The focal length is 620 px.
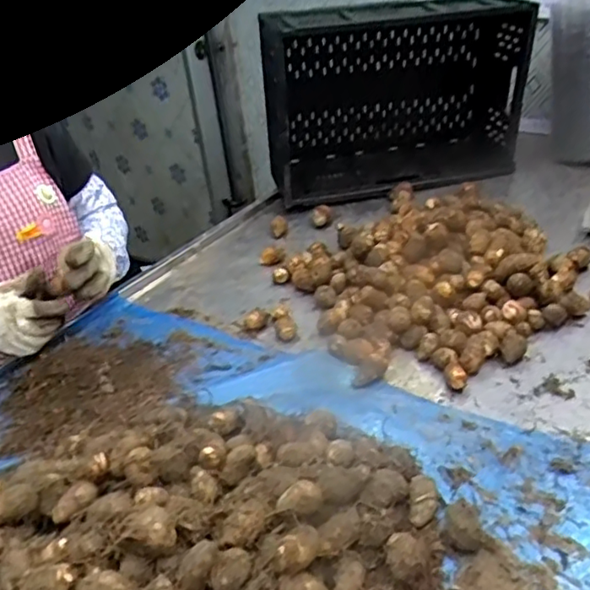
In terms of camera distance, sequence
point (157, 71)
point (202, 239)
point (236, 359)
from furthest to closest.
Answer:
1. point (157, 71)
2. point (202, 239)
3. point (236, 359)

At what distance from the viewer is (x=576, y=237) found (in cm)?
121.0

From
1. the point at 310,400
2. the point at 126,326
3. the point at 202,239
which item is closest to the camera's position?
the point at 310,400

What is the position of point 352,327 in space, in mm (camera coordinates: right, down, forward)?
(95, 53, 1022)

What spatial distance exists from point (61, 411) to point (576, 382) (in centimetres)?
73.3

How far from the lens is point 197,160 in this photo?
2.32 metres

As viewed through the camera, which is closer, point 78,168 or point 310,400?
point 310,400

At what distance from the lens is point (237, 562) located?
62.2cm

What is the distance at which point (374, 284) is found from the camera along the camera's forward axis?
105.6 centimetres

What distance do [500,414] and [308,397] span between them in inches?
10.73

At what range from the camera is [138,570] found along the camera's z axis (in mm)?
618

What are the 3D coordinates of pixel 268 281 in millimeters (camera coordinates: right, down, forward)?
(-51, -26, 1203)

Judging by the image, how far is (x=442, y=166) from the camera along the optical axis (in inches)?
62.80

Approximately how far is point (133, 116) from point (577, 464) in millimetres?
2077

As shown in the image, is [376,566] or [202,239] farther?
[202,239]

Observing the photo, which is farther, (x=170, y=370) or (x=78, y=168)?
(x=78, y=168)

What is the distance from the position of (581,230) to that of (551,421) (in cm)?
52.6

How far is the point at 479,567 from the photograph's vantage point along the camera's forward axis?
25.31 inches

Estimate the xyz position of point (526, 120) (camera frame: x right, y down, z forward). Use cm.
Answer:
(65.9, -49.8, 175.5)

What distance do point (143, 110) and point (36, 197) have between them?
143.9 centimetres

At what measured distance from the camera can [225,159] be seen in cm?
235.7

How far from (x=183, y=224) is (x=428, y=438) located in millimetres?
1886

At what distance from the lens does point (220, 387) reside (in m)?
0.94
